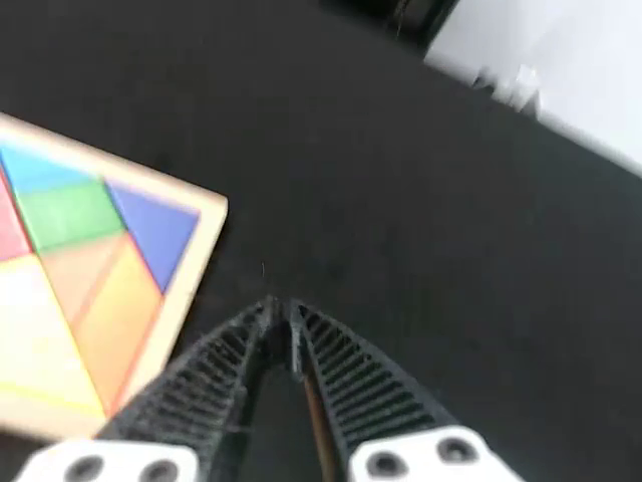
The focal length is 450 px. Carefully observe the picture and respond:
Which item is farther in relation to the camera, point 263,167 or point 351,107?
point 351,107

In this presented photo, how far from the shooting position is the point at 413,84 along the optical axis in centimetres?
36.5

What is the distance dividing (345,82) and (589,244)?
0.691ft

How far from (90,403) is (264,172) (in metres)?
0.144

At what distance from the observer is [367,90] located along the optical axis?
0.338 m

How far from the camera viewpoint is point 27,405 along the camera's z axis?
15.6 centimetres

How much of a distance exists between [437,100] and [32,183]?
0.288m

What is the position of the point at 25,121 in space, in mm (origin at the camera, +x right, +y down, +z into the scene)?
(-141, -55, 222)

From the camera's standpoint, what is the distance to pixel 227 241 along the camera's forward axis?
0.736 ft

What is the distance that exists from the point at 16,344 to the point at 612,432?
0.286 meters

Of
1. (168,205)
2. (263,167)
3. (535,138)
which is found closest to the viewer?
(168,205)

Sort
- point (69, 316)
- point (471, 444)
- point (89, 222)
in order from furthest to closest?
1. point (89, 222)
2. point (69, 316)
3. point (471, 444)

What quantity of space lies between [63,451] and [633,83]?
1.045 metres

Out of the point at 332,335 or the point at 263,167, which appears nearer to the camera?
the point at 332,335

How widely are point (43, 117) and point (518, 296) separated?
0.277 m

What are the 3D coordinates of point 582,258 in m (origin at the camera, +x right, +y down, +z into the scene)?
(0.184, 0.017, 0.316)

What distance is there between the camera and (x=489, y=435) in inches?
8.50

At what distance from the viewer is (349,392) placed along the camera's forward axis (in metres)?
0.090

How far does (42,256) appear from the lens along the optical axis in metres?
0.183

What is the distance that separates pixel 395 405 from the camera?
8.7 cm

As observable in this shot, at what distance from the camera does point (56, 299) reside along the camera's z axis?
176 mm

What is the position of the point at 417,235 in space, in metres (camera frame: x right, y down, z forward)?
(0.061, 0.001, 0.273)

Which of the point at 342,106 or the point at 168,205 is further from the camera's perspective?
the point at 342,106
